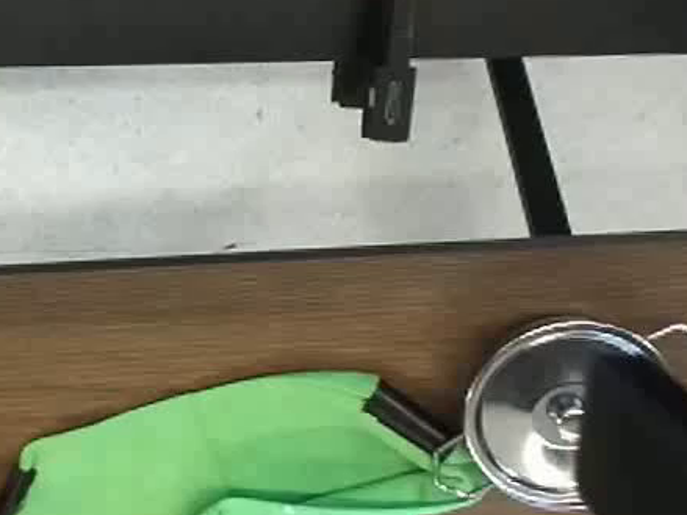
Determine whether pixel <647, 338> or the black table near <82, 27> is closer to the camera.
The black table near <82, 27>.

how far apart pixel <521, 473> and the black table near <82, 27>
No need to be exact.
Approx. 0.31 m.

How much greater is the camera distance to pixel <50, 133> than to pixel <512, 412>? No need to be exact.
Approx. 0.61 m.

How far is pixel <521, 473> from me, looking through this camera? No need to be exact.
Approx. 0.60 m.

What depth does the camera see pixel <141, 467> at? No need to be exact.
Approx. 0.61 m.

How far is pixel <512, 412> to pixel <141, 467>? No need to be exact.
Approx. 0.19 m.

